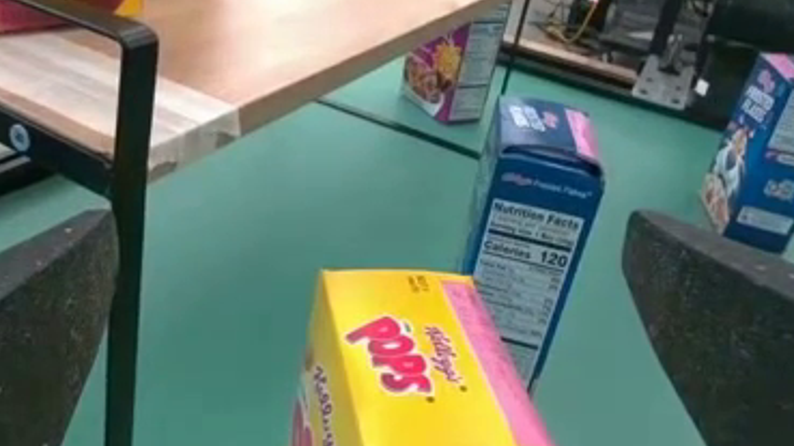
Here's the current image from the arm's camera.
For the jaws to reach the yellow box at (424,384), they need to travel 1.4 cm to the right, 4.9 cm down and 2.5 cm forward.
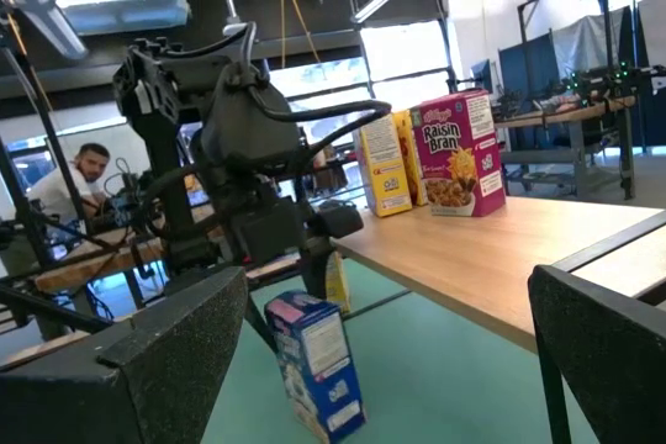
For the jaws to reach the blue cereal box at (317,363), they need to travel 4.9 cm to the left, 18.2 cm down and 18.8 cm forward.
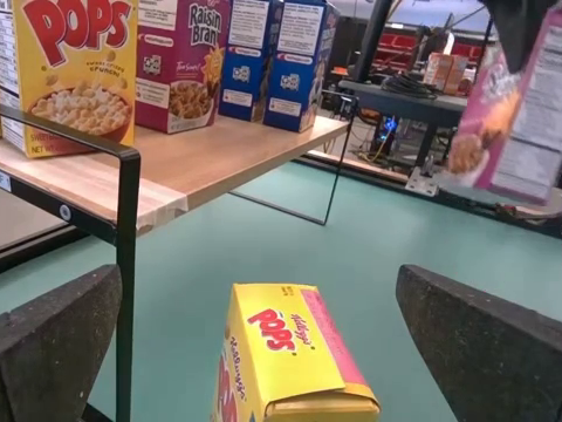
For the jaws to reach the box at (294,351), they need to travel 1.5 cm to the right, 4.2 cm down and 2.1 cm forward.
